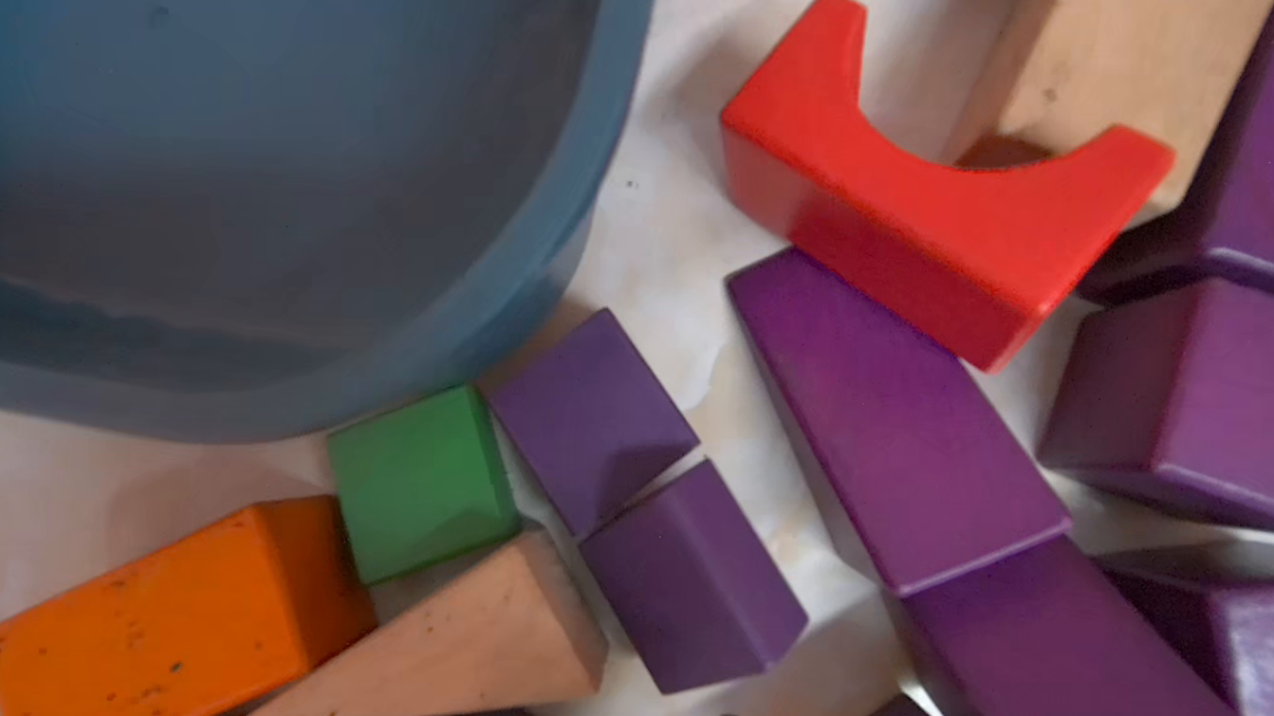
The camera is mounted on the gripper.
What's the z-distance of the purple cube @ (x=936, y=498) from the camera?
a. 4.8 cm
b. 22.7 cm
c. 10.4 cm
c. 10.4 cm
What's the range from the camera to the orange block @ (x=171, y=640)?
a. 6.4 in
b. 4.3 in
b. 4.3 in
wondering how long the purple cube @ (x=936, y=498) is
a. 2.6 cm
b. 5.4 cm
b. 5.4 cm
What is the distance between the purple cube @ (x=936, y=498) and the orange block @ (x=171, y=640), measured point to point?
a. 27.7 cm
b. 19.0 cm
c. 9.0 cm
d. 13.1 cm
d. 13.1 cm
